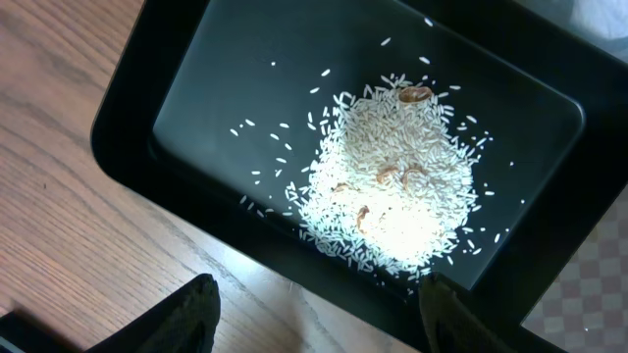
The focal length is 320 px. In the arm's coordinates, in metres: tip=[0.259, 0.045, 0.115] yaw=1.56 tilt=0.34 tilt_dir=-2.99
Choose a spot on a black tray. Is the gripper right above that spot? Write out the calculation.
Black tray: at (540, 81)
Spot straight below the gripper: (325, 204)
Error right in the picture ≈ 0.132 m
Error up in the picture ≈ 0.081 m
Picture right, in the arm's axes = (cos(yaw), sin(yaw)) = (cos(1.56), sin(1.56)) = (0.011, 1.000)
Picture up, in the arm's axes = (-sin(yaw), cos(yaw)) = (-1.000, 0.011)
Move = error right · picture right + error up · picture up = 0.132 · (0.011, 1.000) + 0.081 · (-1.000, 0.011) = (-0.080, 0.133) m
Goal = tip + move = (0.259, 0.045) + (-0.080, 0.133) = (0.179, 0.178) m
Length of the move = √((-0.080)² + 0.133²) = 0.155 m
Lined up (within 0.02 m)? 0.155 ≥ 0.02, so no
